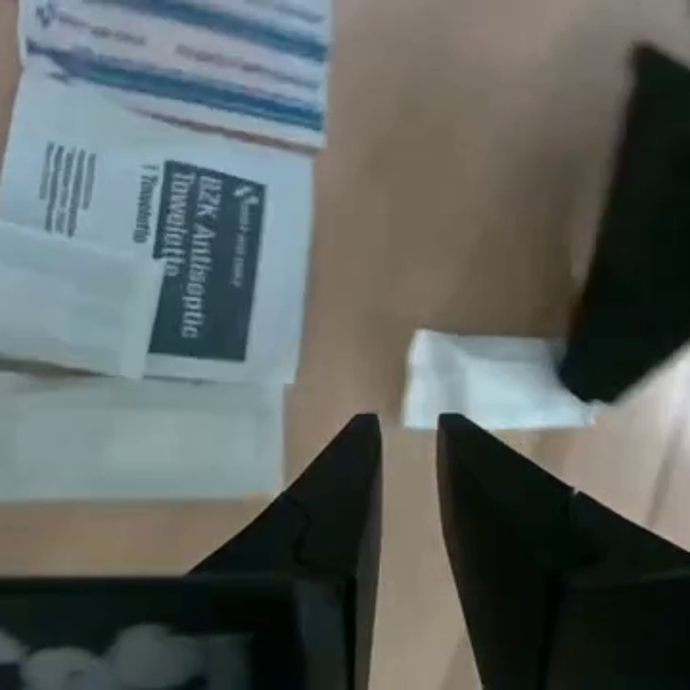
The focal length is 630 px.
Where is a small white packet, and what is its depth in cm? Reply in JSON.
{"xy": [483, 376], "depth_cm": 14.7}
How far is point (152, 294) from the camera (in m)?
0.115
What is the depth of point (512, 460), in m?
0.085
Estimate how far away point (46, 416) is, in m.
0.106
